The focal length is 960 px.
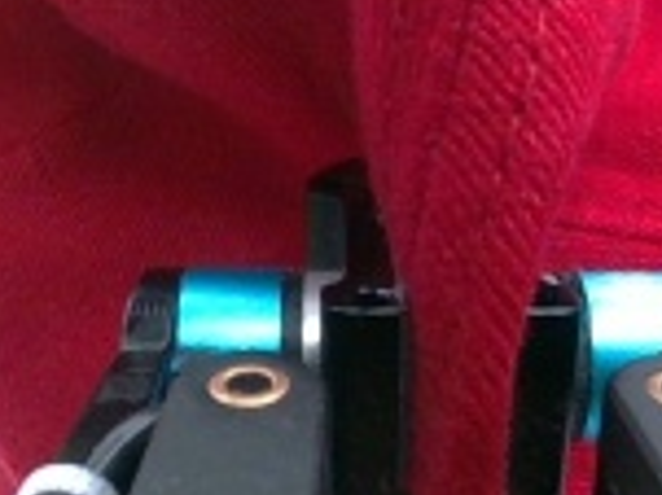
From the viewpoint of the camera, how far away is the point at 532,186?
0.257 ft

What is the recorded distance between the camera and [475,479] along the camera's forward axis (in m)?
0.083

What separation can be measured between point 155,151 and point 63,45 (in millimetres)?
18

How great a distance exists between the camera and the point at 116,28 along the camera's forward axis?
98 millimetres

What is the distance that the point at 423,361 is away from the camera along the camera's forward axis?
0.270ft

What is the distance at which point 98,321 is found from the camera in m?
0.120

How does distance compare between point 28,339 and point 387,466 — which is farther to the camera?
point 28,339

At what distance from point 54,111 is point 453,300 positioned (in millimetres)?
65

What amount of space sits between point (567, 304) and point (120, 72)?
0.063 meters

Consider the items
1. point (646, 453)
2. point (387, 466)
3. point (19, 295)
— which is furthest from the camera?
point (19, 295)

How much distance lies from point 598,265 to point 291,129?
0.037 meters

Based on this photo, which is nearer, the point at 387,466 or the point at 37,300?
the point at 387,466

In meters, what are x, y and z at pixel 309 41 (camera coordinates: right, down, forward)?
(-0.002, -0.023, 0.105)

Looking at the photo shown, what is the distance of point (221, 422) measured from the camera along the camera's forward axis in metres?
0.069

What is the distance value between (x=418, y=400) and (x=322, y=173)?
0.034m

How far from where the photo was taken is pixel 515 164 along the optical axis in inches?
3.08

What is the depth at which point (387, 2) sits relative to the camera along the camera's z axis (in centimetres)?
7.9

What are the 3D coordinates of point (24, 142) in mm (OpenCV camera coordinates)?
(-39, -14, 121)

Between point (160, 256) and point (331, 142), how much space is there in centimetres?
2.7

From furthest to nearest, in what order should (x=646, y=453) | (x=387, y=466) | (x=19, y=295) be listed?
1. (x=19, y=295)
2. (x=387, y=466)
3. (x=646, y=453)

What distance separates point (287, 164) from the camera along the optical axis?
4.40 inches

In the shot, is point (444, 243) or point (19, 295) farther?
point (19, 295)

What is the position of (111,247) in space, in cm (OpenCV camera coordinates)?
(-2.7, 0.0, 11.9)
